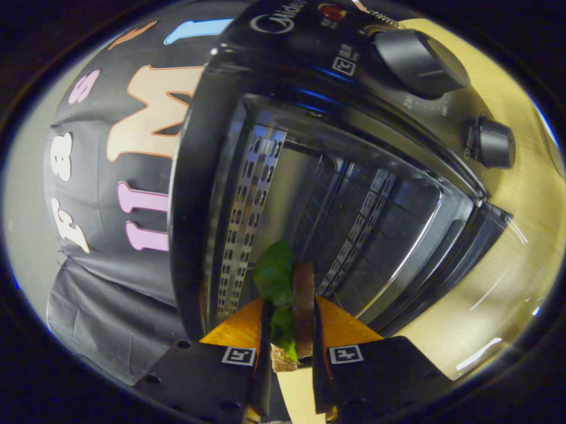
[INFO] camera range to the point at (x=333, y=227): 24.0 centimetres
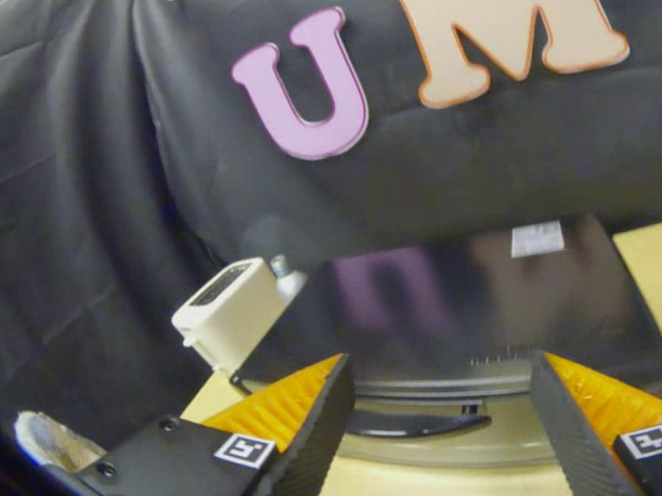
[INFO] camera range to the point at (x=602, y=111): 39.0 centimetres
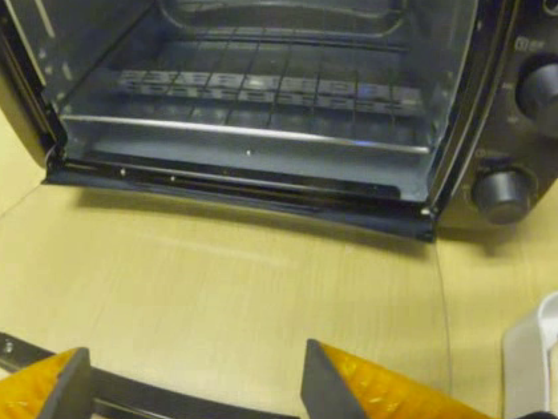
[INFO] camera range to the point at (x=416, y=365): 23.9 centimetres
